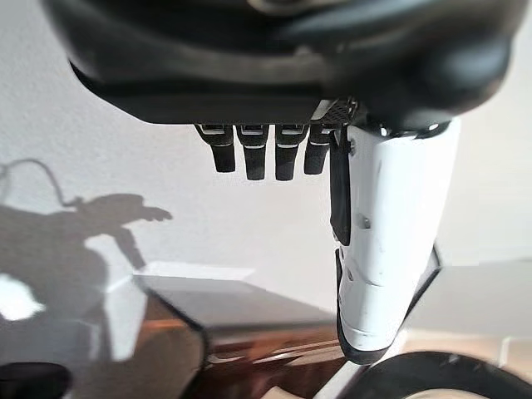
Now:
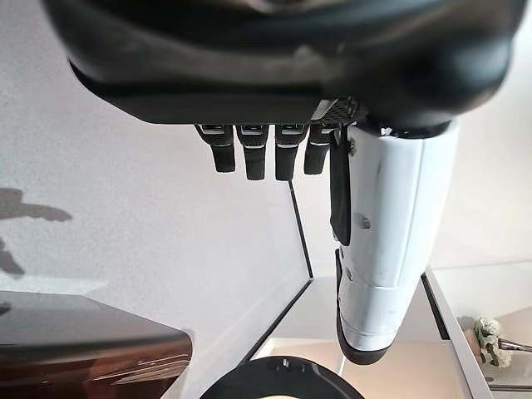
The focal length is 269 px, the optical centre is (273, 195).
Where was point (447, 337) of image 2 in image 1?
out of view
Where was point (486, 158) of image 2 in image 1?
out of view
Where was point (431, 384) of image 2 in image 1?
out of view
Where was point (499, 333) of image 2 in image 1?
out of view
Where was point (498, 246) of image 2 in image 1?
out of view
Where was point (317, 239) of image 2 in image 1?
[444, 218]
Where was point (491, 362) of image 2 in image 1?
out of view
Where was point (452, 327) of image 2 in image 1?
out of view
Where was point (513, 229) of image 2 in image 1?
out of view
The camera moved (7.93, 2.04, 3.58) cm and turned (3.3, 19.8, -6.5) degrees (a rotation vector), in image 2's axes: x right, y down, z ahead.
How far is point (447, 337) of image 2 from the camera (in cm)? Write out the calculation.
In image 1: out of view, so can't triangulate
Depth ≈ 67.2 cm
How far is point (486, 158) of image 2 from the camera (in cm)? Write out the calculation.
In image 1: out of view, so can't triangulate
Depth ≈ 111.7 cm
